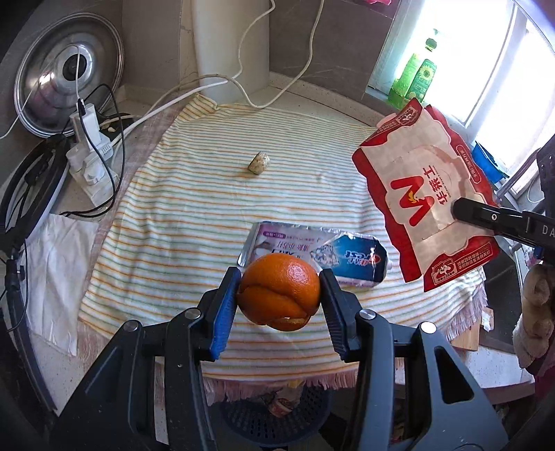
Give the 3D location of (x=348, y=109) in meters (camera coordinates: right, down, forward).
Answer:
(0.199, -0.313, 0.529)

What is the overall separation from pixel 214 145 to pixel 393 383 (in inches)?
14.20

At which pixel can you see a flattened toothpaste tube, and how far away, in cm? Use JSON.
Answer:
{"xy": [333, 255], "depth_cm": 21.8}

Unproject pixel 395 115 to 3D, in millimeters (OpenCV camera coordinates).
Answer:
(113, -100, 167)

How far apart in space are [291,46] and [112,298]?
67.2 cm

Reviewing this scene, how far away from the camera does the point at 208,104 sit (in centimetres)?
37.3

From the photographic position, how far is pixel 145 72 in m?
0.35

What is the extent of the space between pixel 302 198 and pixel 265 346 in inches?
7.67

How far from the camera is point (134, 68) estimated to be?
34.6cm

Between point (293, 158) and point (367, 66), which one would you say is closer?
point (293, 158)

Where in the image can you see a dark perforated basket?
[278,416]

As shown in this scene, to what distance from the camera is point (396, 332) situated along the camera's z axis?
6.8cm

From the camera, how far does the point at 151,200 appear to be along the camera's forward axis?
24.3 cm

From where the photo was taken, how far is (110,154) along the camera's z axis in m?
0.25

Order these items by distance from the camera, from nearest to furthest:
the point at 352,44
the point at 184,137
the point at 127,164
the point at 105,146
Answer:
the point at 105,146
the point at 127,164
the point at 184,137
the point at 352,44

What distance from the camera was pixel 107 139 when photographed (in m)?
0.23

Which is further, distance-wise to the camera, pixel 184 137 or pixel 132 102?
pixel 132 102

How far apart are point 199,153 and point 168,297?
225 millimetres

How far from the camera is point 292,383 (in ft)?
0.56
